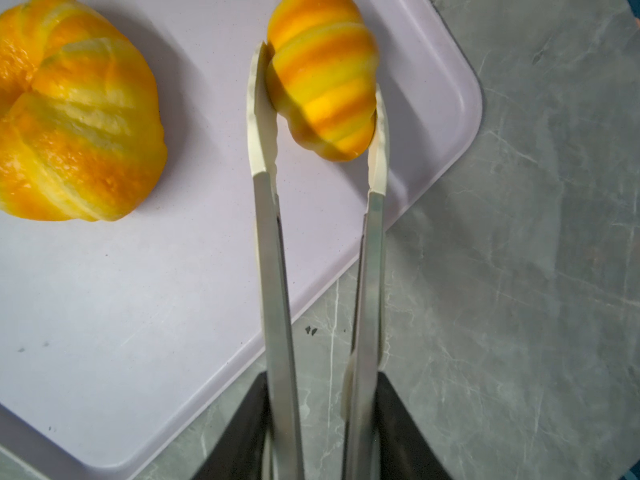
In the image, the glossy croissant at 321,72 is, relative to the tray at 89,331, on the right.
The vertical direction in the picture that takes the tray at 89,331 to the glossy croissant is up.
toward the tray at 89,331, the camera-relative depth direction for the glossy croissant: farther
